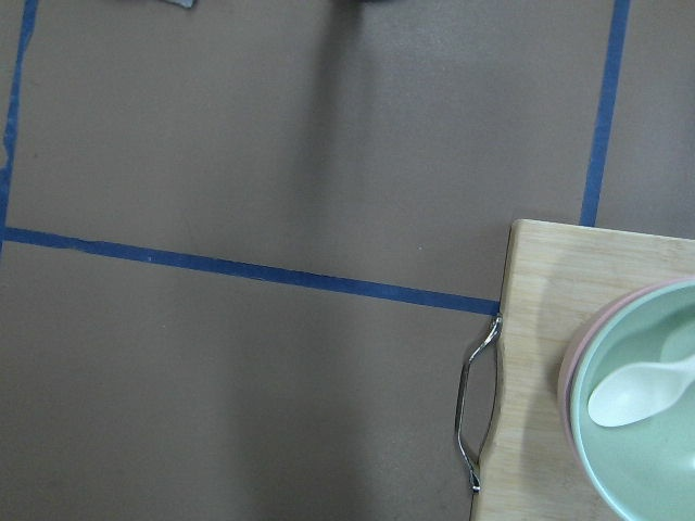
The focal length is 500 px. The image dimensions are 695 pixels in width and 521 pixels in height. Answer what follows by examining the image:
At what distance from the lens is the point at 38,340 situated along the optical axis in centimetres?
35.2

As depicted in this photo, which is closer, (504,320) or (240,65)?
(504,320)

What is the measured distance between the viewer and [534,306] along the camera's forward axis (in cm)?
31.6

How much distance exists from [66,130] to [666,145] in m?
0.405

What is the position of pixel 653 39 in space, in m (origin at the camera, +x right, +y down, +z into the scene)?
(0.199, -0.143, 0.326)

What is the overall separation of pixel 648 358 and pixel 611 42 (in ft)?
0.666

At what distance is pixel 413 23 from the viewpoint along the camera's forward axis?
336mm

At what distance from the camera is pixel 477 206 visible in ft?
1.093

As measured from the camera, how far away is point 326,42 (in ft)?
1.111

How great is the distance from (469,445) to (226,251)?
8.23 inches

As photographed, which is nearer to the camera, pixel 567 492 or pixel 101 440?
pixel 567 492

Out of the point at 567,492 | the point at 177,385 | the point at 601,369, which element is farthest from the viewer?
the point at 177,385

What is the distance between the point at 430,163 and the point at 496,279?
0.089 metres

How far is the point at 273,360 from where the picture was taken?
342 millimetres

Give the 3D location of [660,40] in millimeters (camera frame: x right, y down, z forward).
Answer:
(203, -142, 326)

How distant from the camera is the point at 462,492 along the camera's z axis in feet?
1.097

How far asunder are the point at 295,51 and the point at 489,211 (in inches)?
6.65

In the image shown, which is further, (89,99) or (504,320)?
(89,99)

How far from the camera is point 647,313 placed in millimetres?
271

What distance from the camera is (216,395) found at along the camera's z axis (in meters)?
0.344

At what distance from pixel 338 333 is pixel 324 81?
6.71 inches

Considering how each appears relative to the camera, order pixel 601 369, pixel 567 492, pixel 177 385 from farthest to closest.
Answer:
pixel 177 385 > pixel 567 492 > pixel 601 369

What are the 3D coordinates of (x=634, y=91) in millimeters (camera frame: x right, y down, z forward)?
(187, -109, 327)
